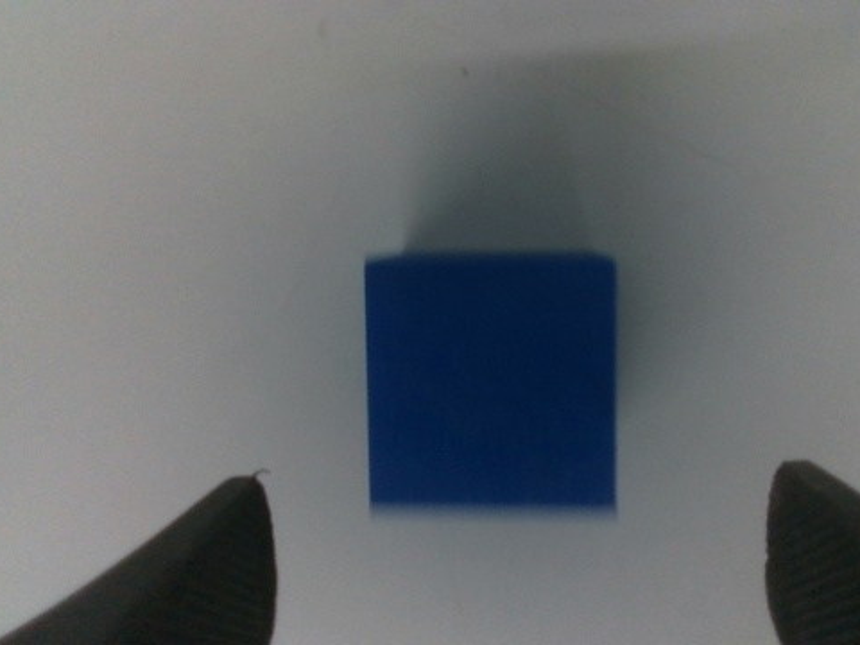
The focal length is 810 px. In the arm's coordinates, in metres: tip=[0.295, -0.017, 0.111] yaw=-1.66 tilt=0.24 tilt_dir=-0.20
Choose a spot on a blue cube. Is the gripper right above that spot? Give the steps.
Blue cube: at (488, 384)
Where the gripper would land: (507, 449)
Error right in the picture ≈ -0.003 m
Error up in the picture ≈ 0.014 m
Picture right, in the arm's axes = (cos(yaw), sin(yaw)) = (cos(-1.66), sin(-1.66)) = (-0.089, -0.996)
Picture up, in the arm's axes = (-sin(yaw), cos(yaw)) = (0.996, -0.089)
Move = error right × picture right + error up × picture up = -0.003 × (-0.089, -0.996) + 0.014 × (0.996, -0.089) = (0.014, 0.002) m
Target = tip + move = (0.295, -0.017) + (0.014, 0.002) = (0.309, -0.015) m
Length of the move = √(0.014² + 0.002²) = 0.014 m
Lined up (within 0.02 m)? 0.014 < 0.02, so yes
